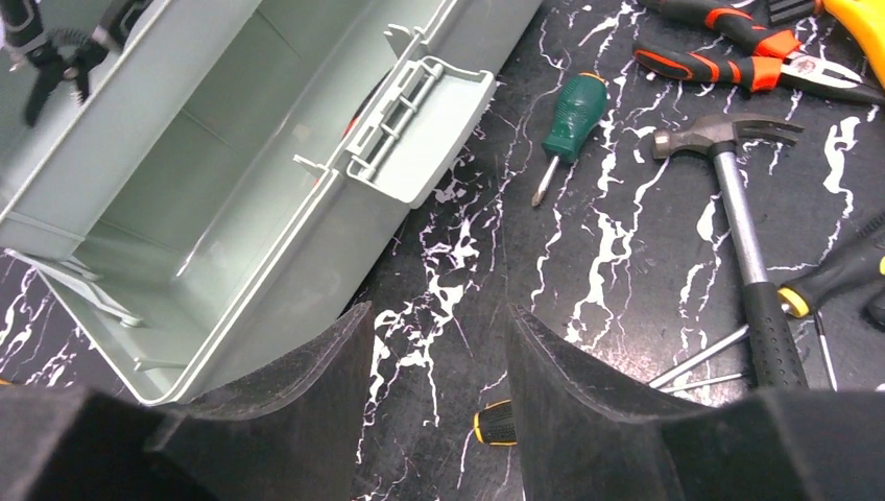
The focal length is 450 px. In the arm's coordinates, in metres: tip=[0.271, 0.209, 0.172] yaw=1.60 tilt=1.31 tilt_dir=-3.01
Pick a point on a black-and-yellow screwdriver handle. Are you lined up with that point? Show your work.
Black-and-yellow screwdriver handle: at (493, 423)
Where the gripper would land if it went straight down: (529, 379)
Offset right in the image ≈ -0.018 m
Offset up in the image ≈ -0.027 m
Image right, in the arm's axes = (cos(yaw), sin(yaw)) = (cos(1.60), sin(1.60)) = (-0.029, 1.000)
Image up, in the arm's axes = (-sin(yaw), cos(yaw)) = (-1.000, -0.029)
Move = offset right × image right + offset up × image up = -0.018 × (-0.029, 1.000) + (-0.027) × (-1.000, -0.029) = (0.028, -0.017) m
Target = tip + move = (0.271, 0.209) + (0.028, -0.017) = (0.299, 0.192) m
Distance to move = √(0.028² + (-0.017)²) = 0.033 m
Lined up (within 0.02 m)? 0.033 ≥ 0.02, so no
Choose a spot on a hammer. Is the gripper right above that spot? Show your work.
Hammer: at (746, 231)
Where the gripper would land if it went straight down: (529, 379)
Offset right in the image ≈ 0.134 m
Offset up in the image ≈ 0.070 m
Image right, in the arm's axes = (cos(yaw), sin(yaw)) = (cos(1.60), sin(1.60)) = (-0.029, 1.000)
Image up, in the arm's axes = (-sin(yaw), cos(yaw)) = (-1.000, -0.029)
Move = offset right × image right + offset up × image up = 0.134 × (-0.029, 1.000) + 0.070 × (-1.000, -0.029) = (-0.074, 0.132) m
Target = tip + move = (0.271, 0.209) + (-0.074, 0.132) = (0.197, 0.341) m
Distance to move = √((-0.074)² + 0.132²) = 0.151 m
Lined up (within 0.02 m)? 0.151 ≥ 0.02, so no
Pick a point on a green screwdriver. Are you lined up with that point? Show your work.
Green screwdriver: at (569, 119)
Where the gripper would land if it went straight down: (529, 379)
Offset right in the image ≈ 0.049 m
Offset up in the image ≈ 0.166 m
Image right, in the arm's axes = (cos(yaw), sin(yaw)) = (cos(1.60), sin(1.60)) = (-0.029, 1.000)
Image up, in the arm's axes = (-sin(yaw), cos(yaw)) = (-1.000, -0.029)
Move = offset right × image right + offset up × image up = 0.049 × (-0.029, 1.000) + 0.166 × (-1.000, -0.029) = (-0.167, 0.044) m
Target = tip + move = (0.271, 0.209) + (-0.167, 0.044) = (0.104, 0.253) m
Distance to move = √((-0.167)² + 0.044²) = 0.173 m
Lined up (within 0.02 m)? 0.173 ≥ 0.02, so no
